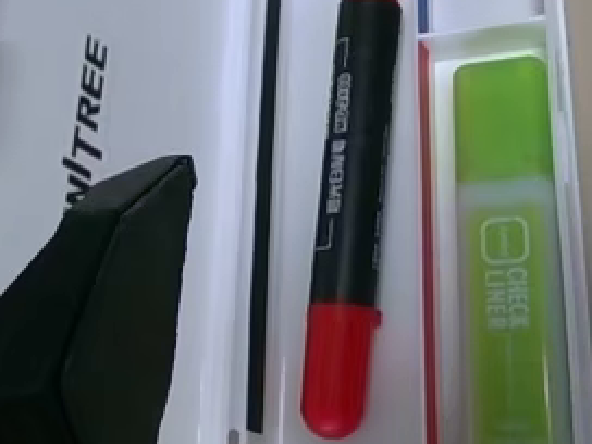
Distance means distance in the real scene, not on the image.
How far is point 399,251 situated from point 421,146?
0.031m

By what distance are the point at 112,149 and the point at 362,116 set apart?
6.6cm

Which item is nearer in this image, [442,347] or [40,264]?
[40,264]

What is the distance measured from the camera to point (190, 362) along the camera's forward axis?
0.230m

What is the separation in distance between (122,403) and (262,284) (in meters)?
0.150

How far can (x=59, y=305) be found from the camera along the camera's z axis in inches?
3.62

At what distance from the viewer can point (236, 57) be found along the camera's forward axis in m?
0.261

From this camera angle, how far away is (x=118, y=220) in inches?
4.09

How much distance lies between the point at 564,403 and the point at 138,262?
0.141 m

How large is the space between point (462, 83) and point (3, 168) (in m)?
0.124

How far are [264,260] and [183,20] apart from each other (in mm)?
73

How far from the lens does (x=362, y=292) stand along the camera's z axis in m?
0.230

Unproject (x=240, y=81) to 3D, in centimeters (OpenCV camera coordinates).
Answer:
(-1.6, -4.2, 25.9)

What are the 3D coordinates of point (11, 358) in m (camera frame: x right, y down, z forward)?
(-0.027, 0.013, 0.086)

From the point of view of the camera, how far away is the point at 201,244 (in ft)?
0.788

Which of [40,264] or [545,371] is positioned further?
[545,371]

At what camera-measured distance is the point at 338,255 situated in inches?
9.06

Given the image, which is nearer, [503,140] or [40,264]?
[40,264]

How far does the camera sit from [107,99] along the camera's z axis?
8.73 inches

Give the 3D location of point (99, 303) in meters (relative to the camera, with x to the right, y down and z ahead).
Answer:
(-0.021, 0.009, 0.095)

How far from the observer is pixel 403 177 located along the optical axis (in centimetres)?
24.2
